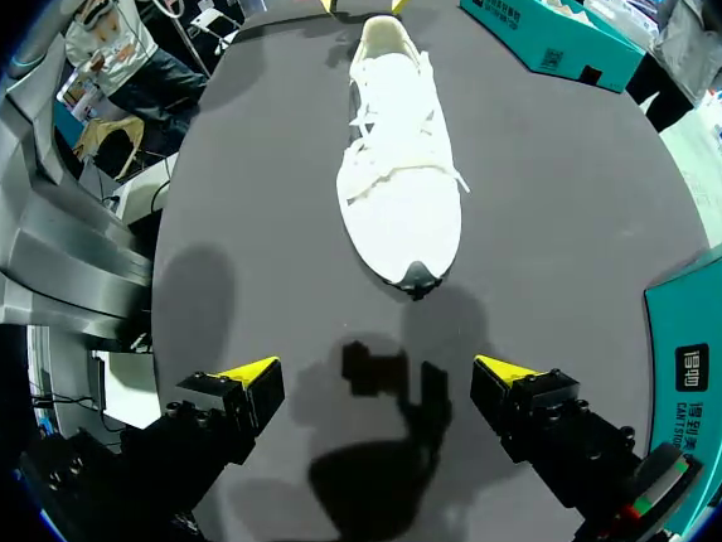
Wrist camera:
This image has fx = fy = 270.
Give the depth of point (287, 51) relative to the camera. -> roughly 15.1 inches
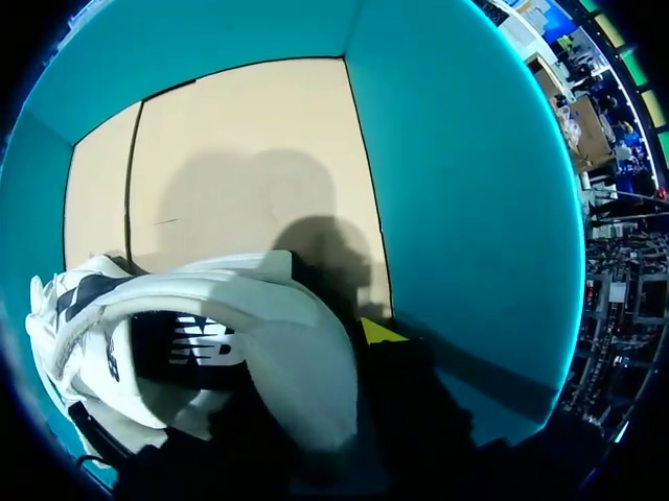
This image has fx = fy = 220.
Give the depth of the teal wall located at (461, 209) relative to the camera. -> roughly 3.0 inches
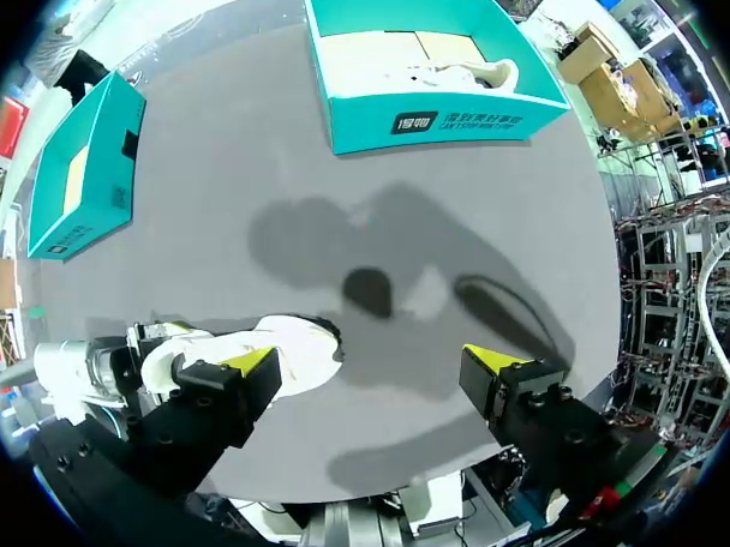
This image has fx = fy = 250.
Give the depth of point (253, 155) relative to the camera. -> roughly 13.2 inches
